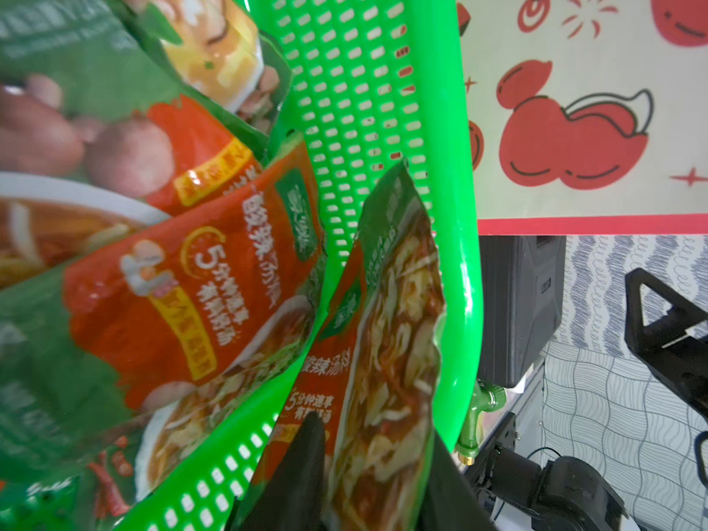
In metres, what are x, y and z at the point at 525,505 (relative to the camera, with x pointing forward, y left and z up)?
(0.384, -0.224, -0.292)

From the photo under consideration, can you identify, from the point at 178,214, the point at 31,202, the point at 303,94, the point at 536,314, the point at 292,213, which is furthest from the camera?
the point at 536,314

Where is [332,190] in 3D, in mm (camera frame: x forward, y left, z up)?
(176, 12, 42)

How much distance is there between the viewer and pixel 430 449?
0.06 meters

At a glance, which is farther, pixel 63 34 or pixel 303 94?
pixel 303 94

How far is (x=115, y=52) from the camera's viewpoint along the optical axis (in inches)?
2.72

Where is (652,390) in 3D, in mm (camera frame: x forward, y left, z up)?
(533, -556, -217)

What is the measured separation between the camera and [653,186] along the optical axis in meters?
0.12

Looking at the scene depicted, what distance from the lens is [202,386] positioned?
111 mm

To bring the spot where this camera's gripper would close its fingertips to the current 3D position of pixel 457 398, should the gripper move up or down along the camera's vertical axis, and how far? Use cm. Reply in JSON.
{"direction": "down", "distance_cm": 2.1}

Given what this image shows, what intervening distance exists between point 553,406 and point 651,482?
0.18 metres

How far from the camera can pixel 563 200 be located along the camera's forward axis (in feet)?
0.47

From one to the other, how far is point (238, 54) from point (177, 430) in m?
0.13

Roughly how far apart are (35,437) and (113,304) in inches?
1.24

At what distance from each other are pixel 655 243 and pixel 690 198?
553 millimetres

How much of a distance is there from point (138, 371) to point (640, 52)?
214 millimetres

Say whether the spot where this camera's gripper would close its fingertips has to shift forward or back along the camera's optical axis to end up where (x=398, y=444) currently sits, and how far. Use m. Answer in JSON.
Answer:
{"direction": "back", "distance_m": 0.032}

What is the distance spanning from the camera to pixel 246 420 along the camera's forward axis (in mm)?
171

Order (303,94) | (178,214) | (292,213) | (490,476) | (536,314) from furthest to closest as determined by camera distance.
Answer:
(490,476), (536,314), (303,94), (292,213), (178,214)

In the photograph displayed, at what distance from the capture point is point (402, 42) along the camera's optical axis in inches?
4.96

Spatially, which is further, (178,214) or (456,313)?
(456,313)

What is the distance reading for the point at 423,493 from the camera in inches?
2.53

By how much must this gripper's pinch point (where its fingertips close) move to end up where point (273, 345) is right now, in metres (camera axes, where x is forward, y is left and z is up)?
(0.031, 0.037, 0.017)

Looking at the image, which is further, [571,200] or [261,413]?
[261,413]

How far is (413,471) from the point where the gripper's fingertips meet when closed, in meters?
0.04

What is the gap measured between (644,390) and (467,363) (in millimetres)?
635

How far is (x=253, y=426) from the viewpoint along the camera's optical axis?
6.69 inches
